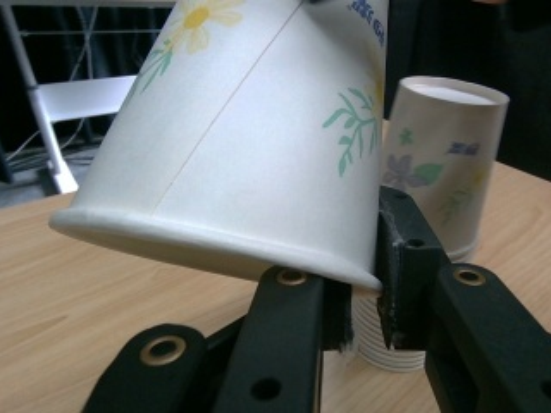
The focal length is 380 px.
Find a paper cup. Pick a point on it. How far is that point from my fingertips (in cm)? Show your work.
Where the fingertips would meet: pixel (355, 231), depth ~ 11.4 cm
Paper cup: pixel (231, 186), depth ~ 6.9 cm
Ahead = object depth - fingertip depth = 6.9 - 11.4 = -4.5 cm
Right of the fingertips ~ -2.7 cm
Down from the fingertips ~ -1.1 cm
Total distance = sqrt(ahead**2 + right**2 + down**2) = sqrt((-4.5)**2 + (-2.7)**2 + (-1.1)**2) = 5.4 cm
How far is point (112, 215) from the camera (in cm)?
6.6
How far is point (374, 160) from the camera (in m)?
0.090
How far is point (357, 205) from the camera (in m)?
0.083
